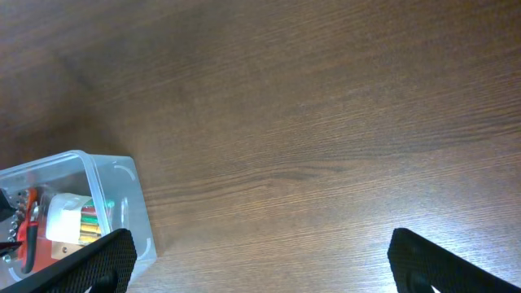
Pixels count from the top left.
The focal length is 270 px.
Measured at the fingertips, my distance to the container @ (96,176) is 27.7 cm.
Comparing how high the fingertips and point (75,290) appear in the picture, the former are higher.
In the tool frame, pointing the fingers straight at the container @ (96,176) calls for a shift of 18.7 cm to the left and 8.6 cm down.
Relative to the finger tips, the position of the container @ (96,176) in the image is higher.
